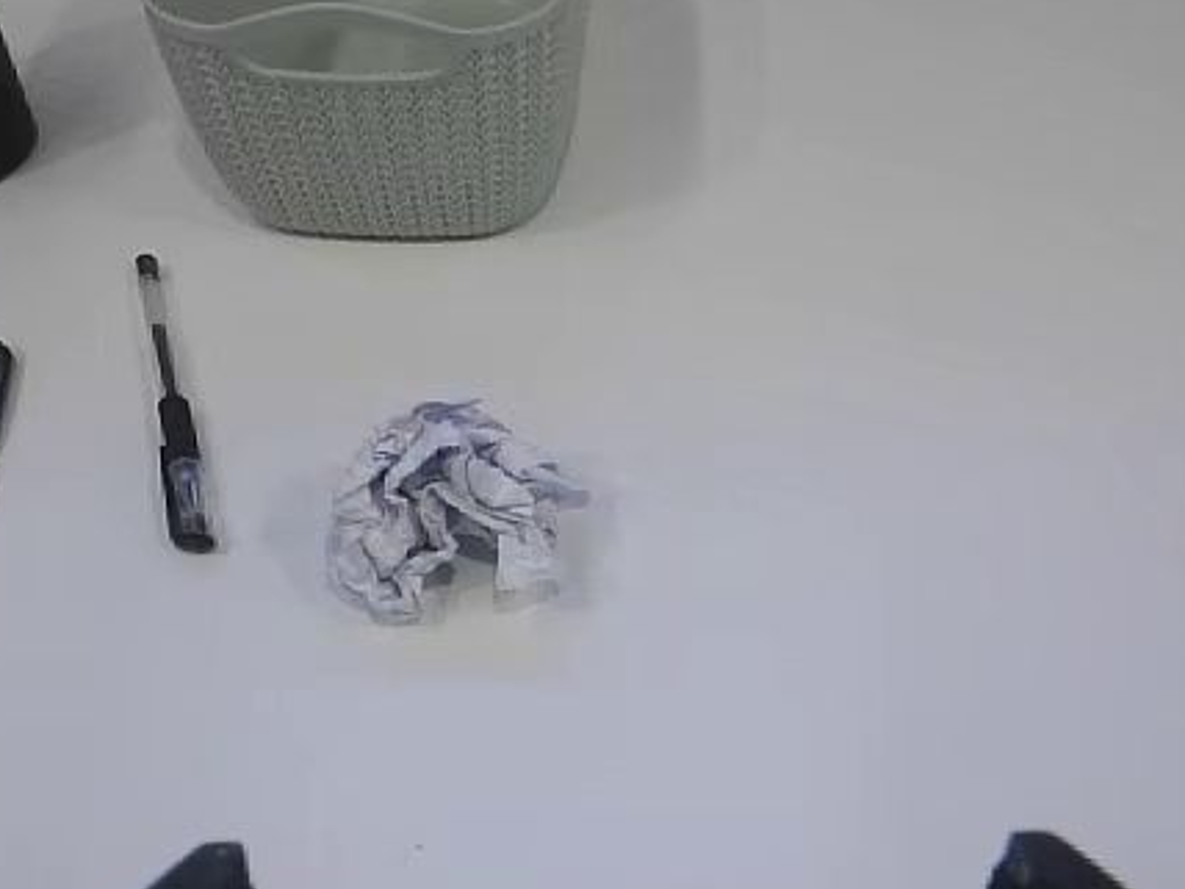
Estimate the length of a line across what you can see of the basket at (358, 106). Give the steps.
Physical span ≈ 13.7 cm
Opposite edges: (186, 109), (574, 109)
Apparent span = 574 - 186 = 388 px
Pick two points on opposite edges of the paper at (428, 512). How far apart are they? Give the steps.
Physical span ≈ 7.0 cm
Opposite edges: (357, 460), (545, 597)
Apparent span = sqrt((545 - 357)^2 + (597 - 460)^2) = 233 px
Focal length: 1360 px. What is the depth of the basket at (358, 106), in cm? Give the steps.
Distance from the camera = focal length * physical span / apparent span = 1360 * 13.7 / 388 = 48.0 cm
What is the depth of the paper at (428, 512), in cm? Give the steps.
Distance from the camera = focal length * physical span / apparent span = 1360 * 7.0 / 233 = 40.9 cm
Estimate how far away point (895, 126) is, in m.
0.570
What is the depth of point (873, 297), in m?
0.503
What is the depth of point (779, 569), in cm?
42.4
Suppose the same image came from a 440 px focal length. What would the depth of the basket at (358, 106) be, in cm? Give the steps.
Distance from the camera = focal length * physical span / apparent span = 440 * 13.7 / 388 = 15.5 cm
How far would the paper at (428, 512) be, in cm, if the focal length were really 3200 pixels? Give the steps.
Distance from the camera = focal length * physical span / apparent span = 3200 * 7.0 / 233 = 96.1 cm
